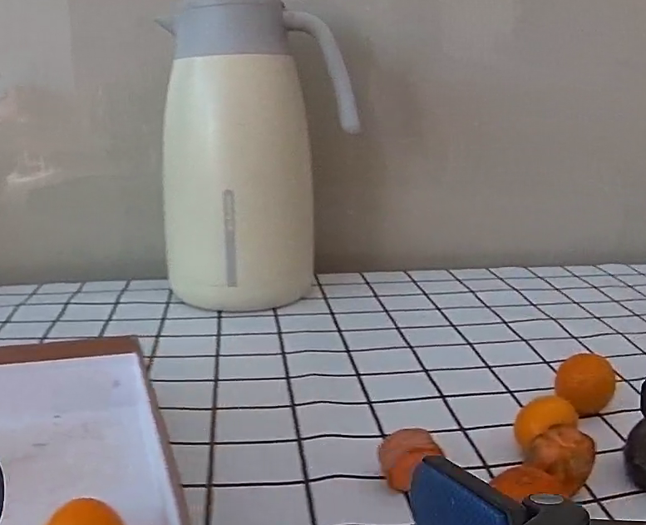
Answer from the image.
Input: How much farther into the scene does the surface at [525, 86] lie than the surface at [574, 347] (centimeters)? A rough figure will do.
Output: 20 cm
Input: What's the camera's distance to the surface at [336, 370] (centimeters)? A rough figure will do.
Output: 42 cm
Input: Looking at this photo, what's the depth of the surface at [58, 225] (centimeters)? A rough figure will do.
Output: 62 cm
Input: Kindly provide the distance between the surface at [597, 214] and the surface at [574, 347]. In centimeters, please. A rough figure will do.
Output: 30 cm
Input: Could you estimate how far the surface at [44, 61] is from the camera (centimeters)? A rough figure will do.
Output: 58 cm
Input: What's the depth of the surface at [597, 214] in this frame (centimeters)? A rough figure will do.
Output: 70 cm
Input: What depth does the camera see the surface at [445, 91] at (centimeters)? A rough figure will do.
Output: 64 cm
